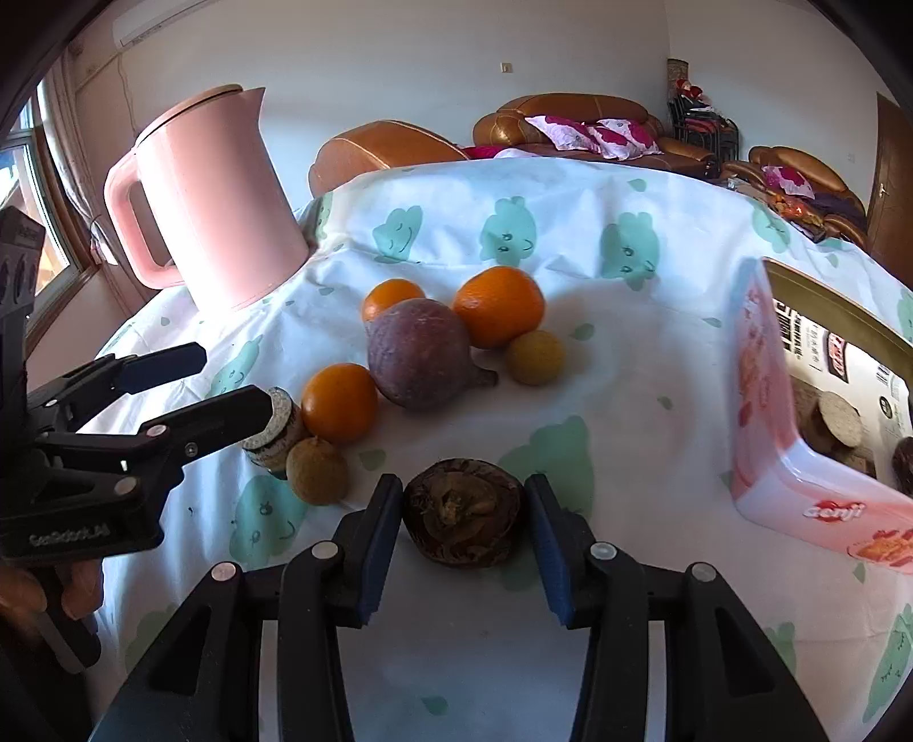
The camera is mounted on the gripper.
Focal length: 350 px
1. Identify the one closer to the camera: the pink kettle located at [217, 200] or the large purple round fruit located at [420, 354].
The large purple round fruit
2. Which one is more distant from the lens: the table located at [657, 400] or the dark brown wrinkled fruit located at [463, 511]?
The table
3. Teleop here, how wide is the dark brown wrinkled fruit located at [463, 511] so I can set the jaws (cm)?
~3.6 cm
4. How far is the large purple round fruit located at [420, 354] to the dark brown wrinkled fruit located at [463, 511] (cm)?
~6.2 cm
